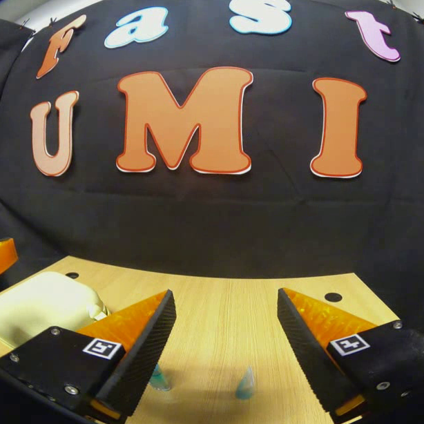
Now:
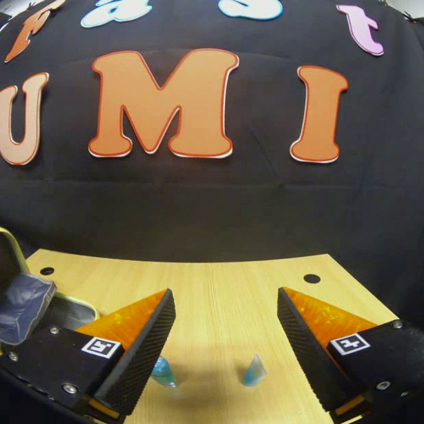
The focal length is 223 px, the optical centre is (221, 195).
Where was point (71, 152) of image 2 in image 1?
[100, 167]
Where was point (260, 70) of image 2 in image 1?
[275, 86]
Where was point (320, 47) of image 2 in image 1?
[334, 58]
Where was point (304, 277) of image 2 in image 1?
[326, 295]
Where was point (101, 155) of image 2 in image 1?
[128, 170]
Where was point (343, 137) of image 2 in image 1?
[365, 151]
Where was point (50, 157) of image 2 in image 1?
[81, 170]
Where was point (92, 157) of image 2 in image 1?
[120, 172]
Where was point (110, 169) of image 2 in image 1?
[136, 183]
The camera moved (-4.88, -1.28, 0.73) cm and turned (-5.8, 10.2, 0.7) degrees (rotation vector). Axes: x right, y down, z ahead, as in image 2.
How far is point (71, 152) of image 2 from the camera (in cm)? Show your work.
In image 1: (100, 167)
Lens distortion: too large to triangulate
Estimated depth ≈ 48.0 cm
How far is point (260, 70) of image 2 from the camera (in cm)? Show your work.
In image 1: (275, 86)
Lens distortion: too large to triangulate
Estimated depth ≈ 46.4 cm
